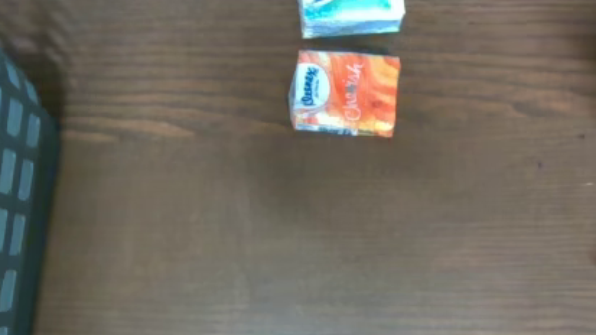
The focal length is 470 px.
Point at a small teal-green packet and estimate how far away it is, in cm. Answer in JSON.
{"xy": [348, 6], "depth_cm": 33.3}
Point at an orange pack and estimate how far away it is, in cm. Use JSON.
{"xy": [345, 81], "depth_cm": 32.8}
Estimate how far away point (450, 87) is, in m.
0.352
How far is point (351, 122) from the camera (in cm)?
32.6
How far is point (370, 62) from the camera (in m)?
0.328
